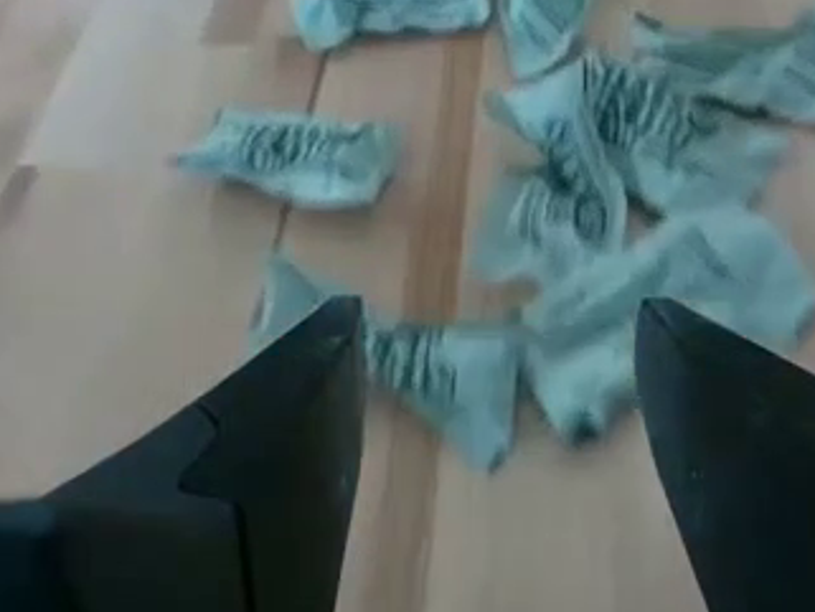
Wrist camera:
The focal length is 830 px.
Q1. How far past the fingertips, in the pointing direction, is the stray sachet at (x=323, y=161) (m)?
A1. 0.088 m.

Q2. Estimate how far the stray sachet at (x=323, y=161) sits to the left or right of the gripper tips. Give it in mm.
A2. 35 mm to the left.

